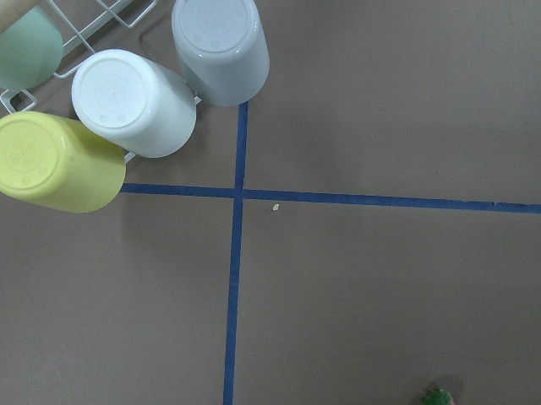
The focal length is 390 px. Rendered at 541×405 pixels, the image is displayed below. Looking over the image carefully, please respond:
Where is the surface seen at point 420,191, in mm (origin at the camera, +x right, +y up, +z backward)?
(155, 13, -406)

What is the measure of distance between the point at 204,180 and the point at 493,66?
32.5cm

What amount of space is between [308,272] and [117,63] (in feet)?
0.852

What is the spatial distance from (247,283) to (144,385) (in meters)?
0.146

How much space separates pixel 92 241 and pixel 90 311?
71 mm

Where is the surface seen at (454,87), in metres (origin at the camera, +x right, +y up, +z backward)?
(0.191, 0.123, -0.410)

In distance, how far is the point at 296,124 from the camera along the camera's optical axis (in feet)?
1.335

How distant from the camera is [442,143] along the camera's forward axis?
1.339 feet

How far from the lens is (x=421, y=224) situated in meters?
0.405

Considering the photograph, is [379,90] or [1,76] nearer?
[1,76]

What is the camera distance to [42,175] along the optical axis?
24.6cm

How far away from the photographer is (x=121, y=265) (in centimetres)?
40.0

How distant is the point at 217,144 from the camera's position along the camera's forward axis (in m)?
0.406

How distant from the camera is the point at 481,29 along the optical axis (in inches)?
16.22

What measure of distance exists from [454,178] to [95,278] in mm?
382

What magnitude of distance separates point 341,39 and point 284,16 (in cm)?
6.4

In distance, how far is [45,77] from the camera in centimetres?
32.9

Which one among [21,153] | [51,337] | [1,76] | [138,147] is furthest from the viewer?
[51,337]

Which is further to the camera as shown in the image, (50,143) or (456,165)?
(456,165)

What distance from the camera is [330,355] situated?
400 mm

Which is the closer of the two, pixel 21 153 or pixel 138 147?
pixel 21 153

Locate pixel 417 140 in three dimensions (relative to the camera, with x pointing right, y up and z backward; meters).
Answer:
(0.152, 0.067, -0.408)

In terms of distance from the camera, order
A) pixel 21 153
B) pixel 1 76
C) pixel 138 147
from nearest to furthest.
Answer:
1. pixel 21 153
2. pixel 138 147
3. pixel 1 76
